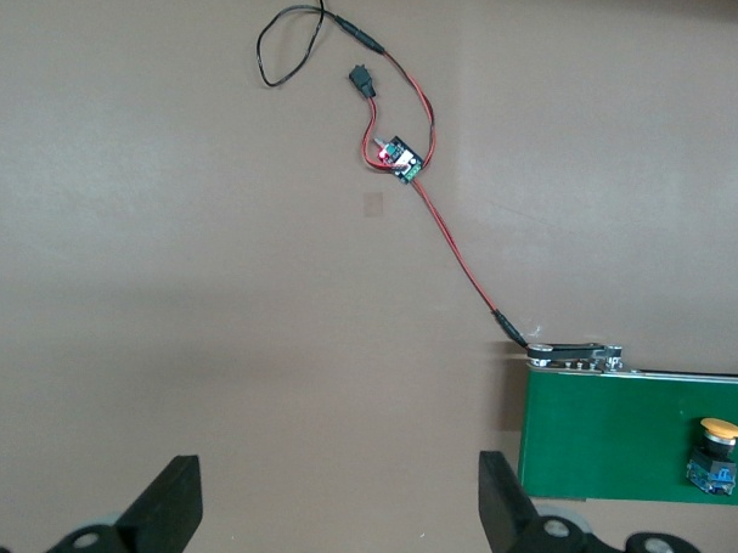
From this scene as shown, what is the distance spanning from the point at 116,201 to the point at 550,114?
536 millimetres

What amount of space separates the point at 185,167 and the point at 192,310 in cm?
17.5

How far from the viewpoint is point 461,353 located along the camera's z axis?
0.60 meters

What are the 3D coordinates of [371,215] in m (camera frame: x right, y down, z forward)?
(0.003, -0.074, 0.579)

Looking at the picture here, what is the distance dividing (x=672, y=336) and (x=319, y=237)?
1.539 feet

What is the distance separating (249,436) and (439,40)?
21.36 inches

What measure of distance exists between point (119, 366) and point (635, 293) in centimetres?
65.9

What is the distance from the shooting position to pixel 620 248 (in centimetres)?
58.5

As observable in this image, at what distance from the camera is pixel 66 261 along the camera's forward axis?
579 mm

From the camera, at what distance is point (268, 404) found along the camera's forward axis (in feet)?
1.97

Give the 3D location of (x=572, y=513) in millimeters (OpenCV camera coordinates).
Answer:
(274, 320, 623)

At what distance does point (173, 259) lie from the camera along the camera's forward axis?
58.1 centimetres

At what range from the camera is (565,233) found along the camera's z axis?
0.58 m

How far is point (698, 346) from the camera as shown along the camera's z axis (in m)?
0.60

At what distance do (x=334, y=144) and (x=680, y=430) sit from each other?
52.8 cm

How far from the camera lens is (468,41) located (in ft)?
1.83

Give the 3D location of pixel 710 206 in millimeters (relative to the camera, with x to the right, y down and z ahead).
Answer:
(426, -88, 581)

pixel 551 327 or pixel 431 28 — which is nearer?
pixel 431 28

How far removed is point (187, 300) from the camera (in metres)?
0.59
